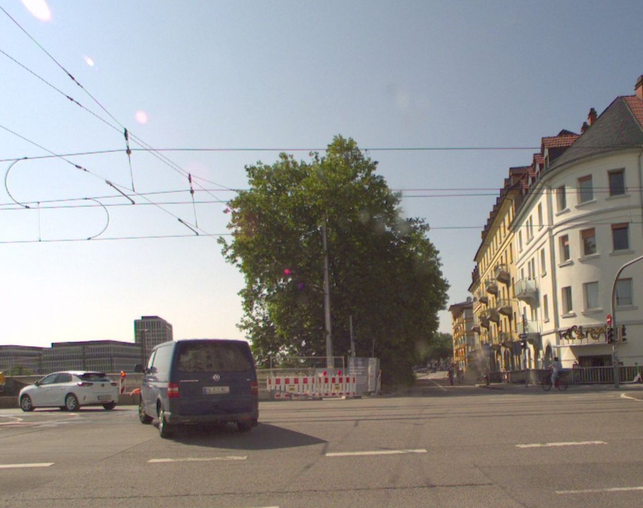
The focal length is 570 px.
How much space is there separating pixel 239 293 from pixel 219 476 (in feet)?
113

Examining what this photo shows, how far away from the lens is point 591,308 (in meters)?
35.1

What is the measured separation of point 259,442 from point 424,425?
3584mm

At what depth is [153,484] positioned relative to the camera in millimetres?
6913

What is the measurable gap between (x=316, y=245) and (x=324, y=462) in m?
26.8

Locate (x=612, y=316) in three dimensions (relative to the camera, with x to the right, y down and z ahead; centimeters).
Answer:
(1501, 311, 2798)

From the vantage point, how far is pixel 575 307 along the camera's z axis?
1412 inches

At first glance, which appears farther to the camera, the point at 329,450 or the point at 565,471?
the point at 329,450

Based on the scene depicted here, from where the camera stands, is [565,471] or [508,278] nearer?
[565,471]

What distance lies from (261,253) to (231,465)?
30.3 meters

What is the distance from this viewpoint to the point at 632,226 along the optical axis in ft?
112

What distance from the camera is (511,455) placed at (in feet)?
25.5

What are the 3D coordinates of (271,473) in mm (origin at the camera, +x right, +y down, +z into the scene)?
(-667, 2890, 7241)

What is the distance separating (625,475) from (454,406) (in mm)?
9501

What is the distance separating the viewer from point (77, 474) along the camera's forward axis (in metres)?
7.75

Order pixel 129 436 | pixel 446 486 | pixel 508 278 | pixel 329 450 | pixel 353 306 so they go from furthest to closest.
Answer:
1. pixel 508 278
2. pixel 353 306
3. pixel 129 436
4. pixel 329 450
5. pixel 446 486

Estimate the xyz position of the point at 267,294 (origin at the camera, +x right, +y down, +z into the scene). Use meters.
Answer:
(-3.83, 3.00, 41.41)

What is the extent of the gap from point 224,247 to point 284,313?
218 inches

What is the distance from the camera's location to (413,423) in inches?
465

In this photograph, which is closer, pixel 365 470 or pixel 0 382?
pixel 365 470

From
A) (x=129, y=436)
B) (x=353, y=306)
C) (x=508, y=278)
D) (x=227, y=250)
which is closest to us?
(x=129, y=436)

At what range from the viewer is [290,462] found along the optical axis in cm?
803

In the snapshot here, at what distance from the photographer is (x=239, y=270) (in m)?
37.0
